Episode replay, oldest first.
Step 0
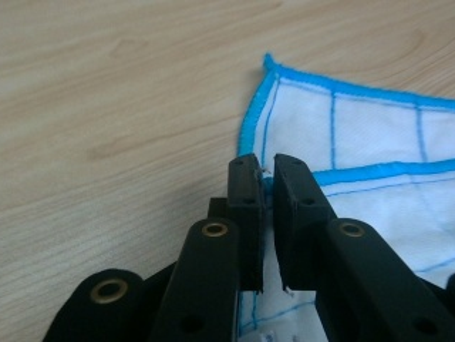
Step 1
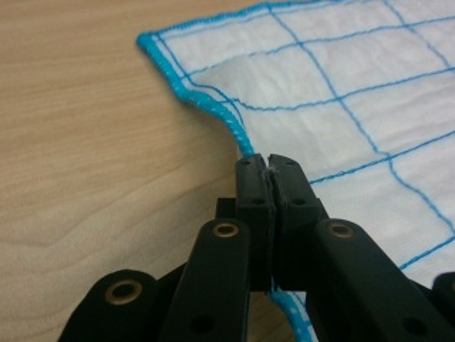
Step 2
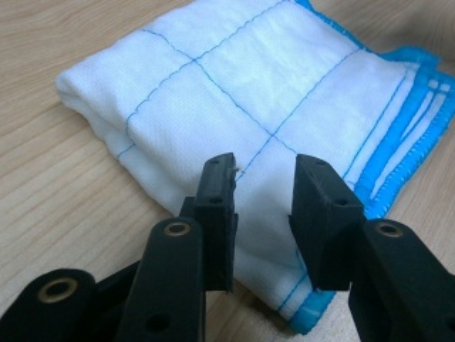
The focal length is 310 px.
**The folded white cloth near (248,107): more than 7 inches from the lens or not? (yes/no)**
no

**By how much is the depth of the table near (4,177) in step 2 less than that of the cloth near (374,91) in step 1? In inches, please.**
2.3 inches

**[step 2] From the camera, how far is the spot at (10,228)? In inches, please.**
4.5 inches

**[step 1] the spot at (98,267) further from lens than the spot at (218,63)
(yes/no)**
no

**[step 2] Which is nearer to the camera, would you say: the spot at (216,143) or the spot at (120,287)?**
the spot at (120,287)

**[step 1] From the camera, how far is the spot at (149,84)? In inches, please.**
6.5 inches

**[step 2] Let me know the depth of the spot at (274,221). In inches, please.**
3.7 inches

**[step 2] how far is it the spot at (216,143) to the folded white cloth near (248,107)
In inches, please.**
0.9 inches

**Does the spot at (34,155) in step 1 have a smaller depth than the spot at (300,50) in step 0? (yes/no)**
yes

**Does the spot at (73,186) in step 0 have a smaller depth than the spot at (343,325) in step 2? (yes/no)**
no

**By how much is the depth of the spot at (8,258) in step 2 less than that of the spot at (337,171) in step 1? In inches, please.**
1.6 inches

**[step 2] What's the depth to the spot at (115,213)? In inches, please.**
4.8 inches

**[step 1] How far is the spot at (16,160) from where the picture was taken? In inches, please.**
5.3 inches

